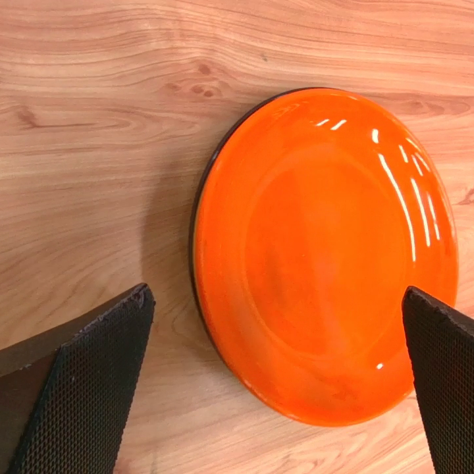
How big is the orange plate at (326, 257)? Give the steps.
Physical size: about 15.0 cm
Opposite edges: (324, 88), (324, 426)
Apparent size = 426 - 88 = 338 px
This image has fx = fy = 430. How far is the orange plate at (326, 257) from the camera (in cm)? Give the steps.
Depth = focal length * physical size / apparent size = 430 * 15.0 / 338 = 19.1 cm
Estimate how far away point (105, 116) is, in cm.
17.4
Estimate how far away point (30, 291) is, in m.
0.157
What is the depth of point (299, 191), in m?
0.203
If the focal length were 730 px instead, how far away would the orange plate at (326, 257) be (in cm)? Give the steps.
Depth = focal length * physical size / apparent size = 730 * 15.0 / 338 = 32.4 cm
